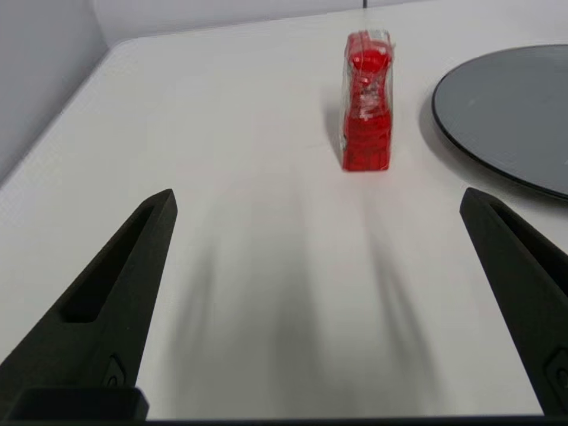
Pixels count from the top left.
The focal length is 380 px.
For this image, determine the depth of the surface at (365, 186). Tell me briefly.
27.4 cm from the camera.
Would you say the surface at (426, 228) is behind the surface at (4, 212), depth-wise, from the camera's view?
No
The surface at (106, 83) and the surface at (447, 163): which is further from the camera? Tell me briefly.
the surface at (106, 83)
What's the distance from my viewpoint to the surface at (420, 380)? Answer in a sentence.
The camera is 17.2 cm from the surface at (420, 380).
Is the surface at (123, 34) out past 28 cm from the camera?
Yes
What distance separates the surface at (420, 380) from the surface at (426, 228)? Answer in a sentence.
They're about 9.8 cm apart.
